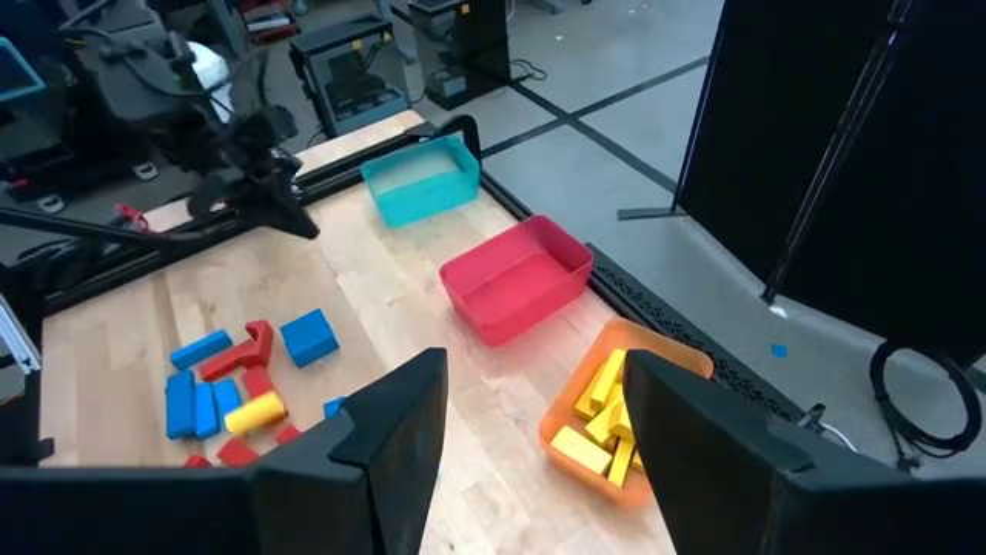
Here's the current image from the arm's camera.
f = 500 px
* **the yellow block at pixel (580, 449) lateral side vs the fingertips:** right
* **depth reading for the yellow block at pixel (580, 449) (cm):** 52.3
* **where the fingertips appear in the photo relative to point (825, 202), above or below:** below
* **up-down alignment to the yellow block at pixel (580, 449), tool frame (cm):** down: 29.4
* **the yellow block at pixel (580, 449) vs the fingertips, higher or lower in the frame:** lower
